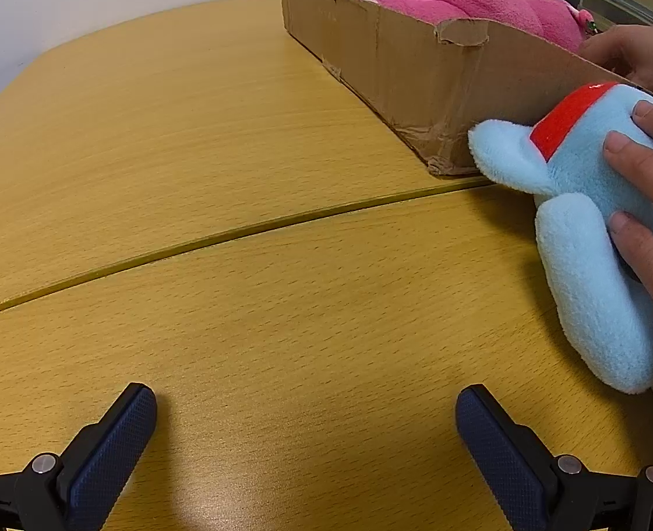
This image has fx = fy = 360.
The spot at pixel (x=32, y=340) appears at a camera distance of 11.5 centimeters.
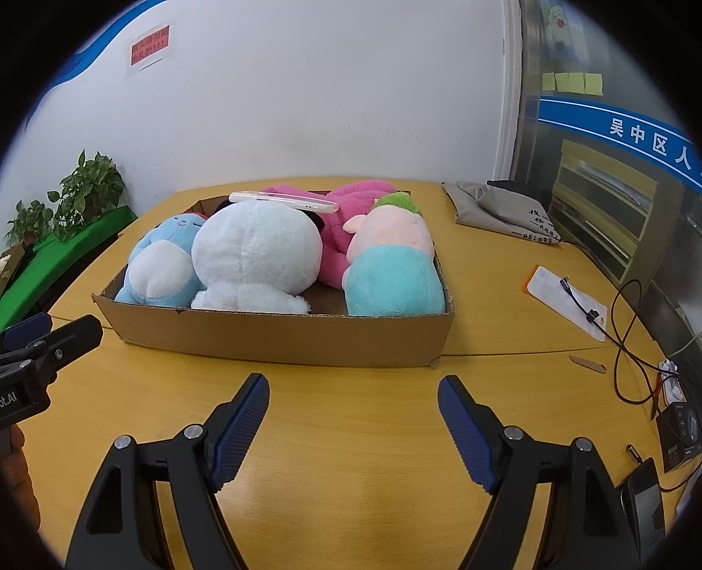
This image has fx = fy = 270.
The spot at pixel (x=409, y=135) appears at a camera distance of 79.1 centimeters.
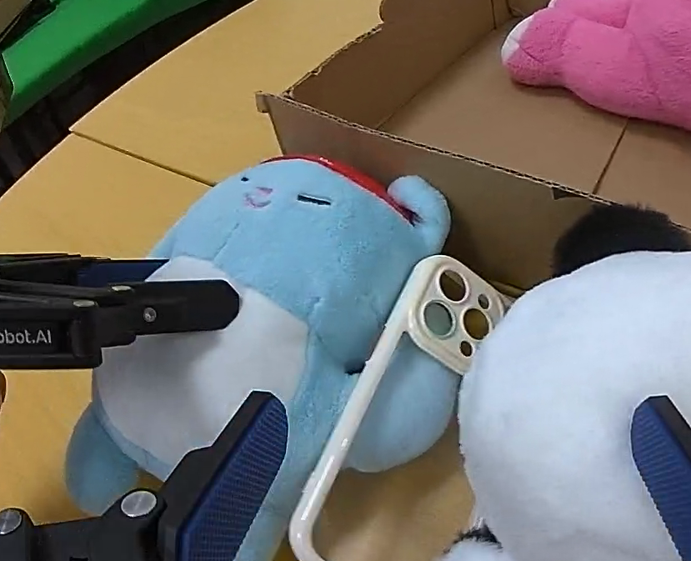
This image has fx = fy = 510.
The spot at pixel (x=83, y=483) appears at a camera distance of 20.2 centimeters.
